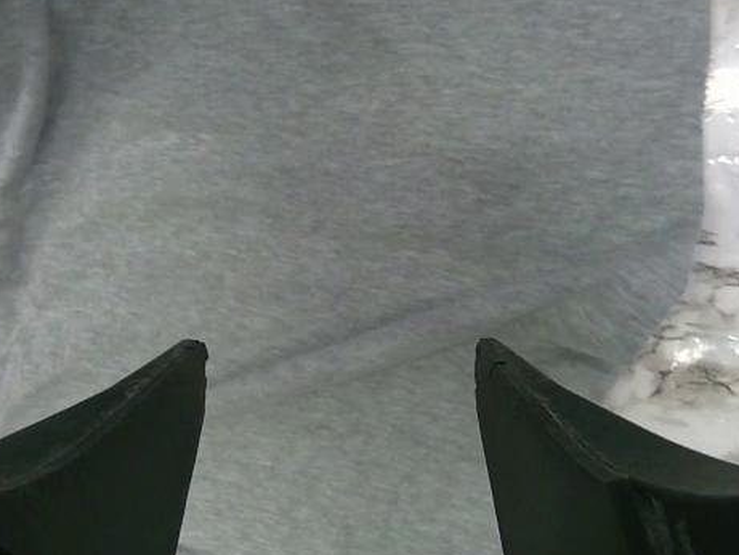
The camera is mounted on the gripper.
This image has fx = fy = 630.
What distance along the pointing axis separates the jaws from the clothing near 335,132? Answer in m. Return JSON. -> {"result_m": 0.122}
